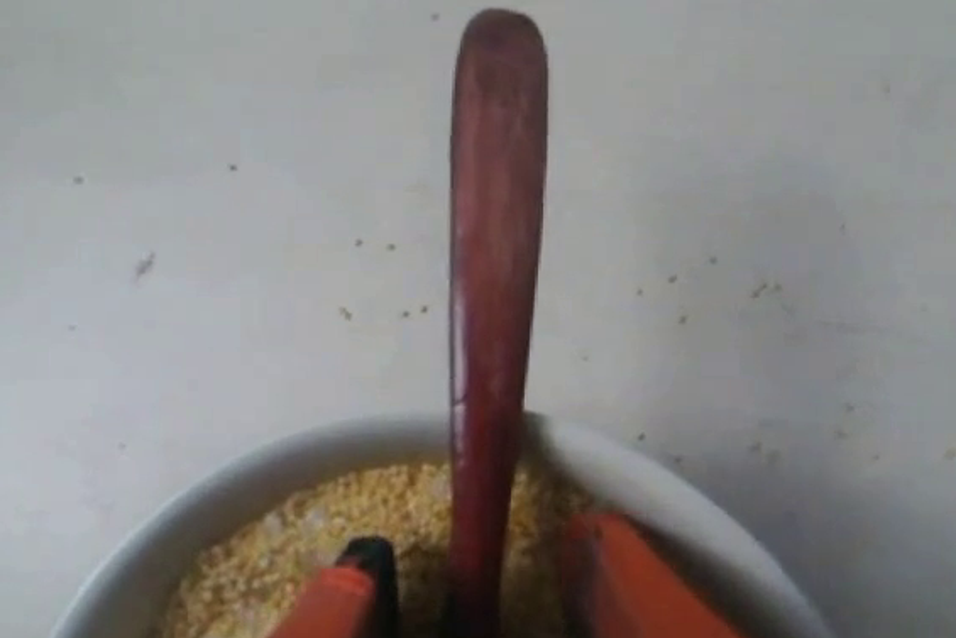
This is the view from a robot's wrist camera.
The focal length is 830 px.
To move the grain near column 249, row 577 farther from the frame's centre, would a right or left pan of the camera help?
Right
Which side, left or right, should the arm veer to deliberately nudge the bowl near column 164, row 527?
Left
